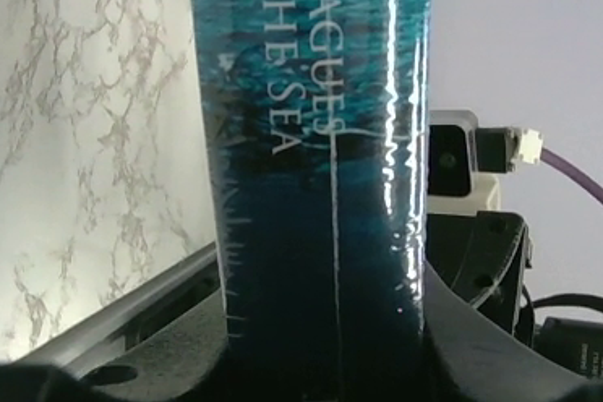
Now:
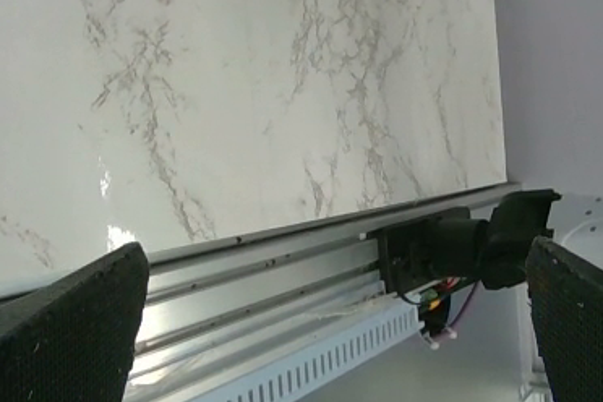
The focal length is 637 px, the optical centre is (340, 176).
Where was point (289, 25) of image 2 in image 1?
[2, 50]
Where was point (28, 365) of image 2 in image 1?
on the gripper
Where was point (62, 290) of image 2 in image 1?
on the gripper
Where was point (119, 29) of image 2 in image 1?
out of view
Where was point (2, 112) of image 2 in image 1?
out of view
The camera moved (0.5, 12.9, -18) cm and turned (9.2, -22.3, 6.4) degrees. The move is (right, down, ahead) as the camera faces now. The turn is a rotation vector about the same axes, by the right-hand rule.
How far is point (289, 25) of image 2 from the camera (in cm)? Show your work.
Match in image 1: (2, 50)
Lens distortion: small
Without the rotation = (2, 50) rotated by (-9.2, 22.3, -6.4) degrees = (275, 184)
Shift in y = 184 - 25 = 159 px
Pixels from centre = 184 - 176 = 8 px
Depth = (focal length * move down - pixels from centre * move ahead) / shift = (637 * 12.9 - 8 * (-18)) / 159 = (8217.3 - (-144)) / 159 = 8361.3 / 159 = 52.6 cm
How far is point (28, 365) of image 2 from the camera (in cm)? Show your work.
Match in image 1: it moves with the camera, so can't triangulate
Estimated depth ~ 9.5 cm
